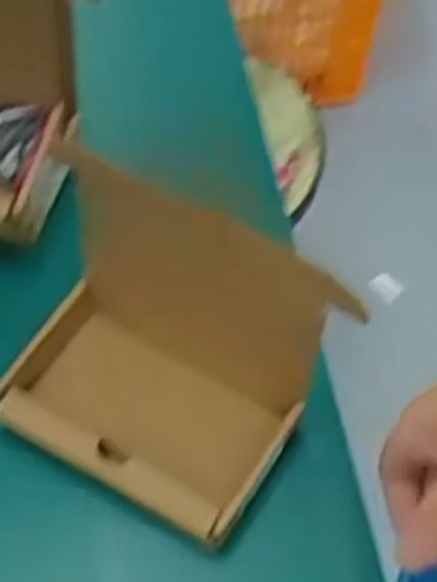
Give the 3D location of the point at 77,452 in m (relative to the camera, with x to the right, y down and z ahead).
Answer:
(-0.068, 0.078, 0.489)

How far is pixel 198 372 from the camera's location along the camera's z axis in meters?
0.515

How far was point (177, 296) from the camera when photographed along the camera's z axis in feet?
1.598

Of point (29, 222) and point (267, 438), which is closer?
point (267, 438)

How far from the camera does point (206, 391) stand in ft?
1.672

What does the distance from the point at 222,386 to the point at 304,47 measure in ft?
4.480

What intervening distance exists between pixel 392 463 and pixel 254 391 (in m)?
0.078

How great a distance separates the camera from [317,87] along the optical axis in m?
1.847

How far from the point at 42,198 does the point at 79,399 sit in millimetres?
114

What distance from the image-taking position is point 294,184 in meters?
1.053

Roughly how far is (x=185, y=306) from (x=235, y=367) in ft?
0.136

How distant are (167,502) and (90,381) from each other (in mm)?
74

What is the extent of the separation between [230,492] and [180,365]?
0.252 ft

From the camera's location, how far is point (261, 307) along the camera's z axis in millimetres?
472

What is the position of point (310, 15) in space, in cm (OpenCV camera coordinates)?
(15.7, -46.9, 173.4)

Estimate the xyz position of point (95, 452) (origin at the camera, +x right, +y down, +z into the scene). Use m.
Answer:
(-0.059, 0.078, 0.487)

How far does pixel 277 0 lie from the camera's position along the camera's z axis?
66.75 inches

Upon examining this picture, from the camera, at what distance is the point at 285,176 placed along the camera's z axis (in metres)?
1.082

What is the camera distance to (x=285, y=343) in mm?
485
